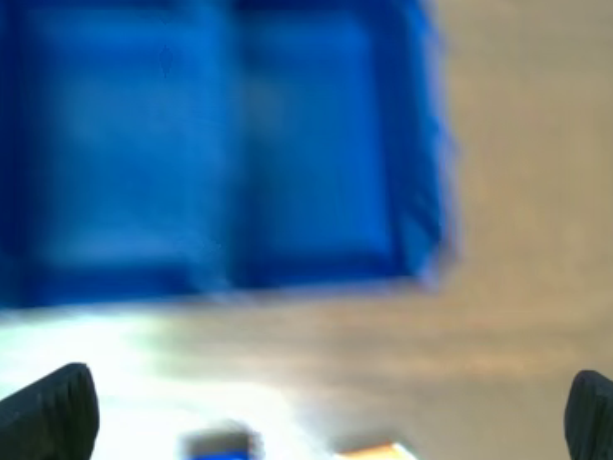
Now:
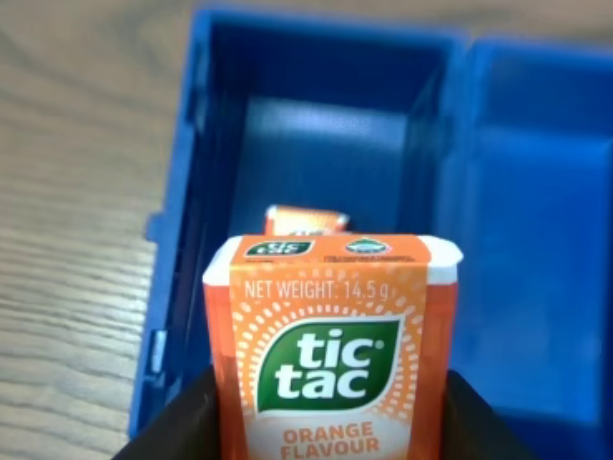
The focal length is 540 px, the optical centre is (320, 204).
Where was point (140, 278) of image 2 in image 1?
out of view
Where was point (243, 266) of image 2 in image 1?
moved
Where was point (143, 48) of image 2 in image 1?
out of view
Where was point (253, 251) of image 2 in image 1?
moved
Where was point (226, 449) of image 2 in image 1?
on the gripper
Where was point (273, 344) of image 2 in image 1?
moved
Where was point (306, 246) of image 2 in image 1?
moved
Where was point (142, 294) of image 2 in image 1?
out of view
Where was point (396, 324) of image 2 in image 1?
moved
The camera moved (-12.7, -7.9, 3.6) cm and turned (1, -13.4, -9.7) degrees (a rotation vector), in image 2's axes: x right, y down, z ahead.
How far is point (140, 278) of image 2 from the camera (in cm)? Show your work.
Same point in image 1: out of view, so can't triangulate
Depth by eye ≈ 27.0 cm
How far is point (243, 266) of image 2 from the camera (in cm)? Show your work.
Same point in image 1: it moved, so can't triangulate
Depth by eye ≈ 7.2 cm
